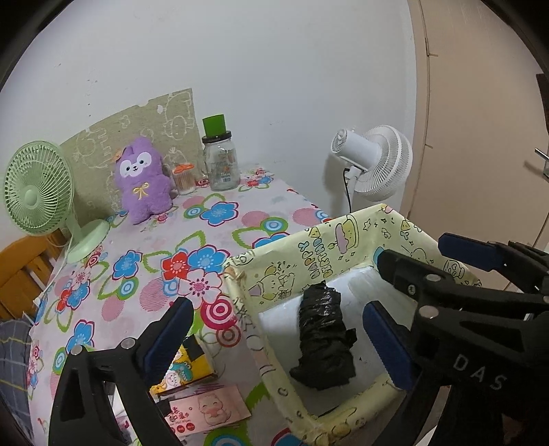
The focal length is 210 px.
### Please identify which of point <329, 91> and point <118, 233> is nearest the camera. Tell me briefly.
Point <118, 233>, it seems.

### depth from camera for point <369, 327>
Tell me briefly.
9.5 cm or so.

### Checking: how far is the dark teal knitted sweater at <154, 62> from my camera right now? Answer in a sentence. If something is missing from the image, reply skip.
skip

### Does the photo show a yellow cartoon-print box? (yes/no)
yes

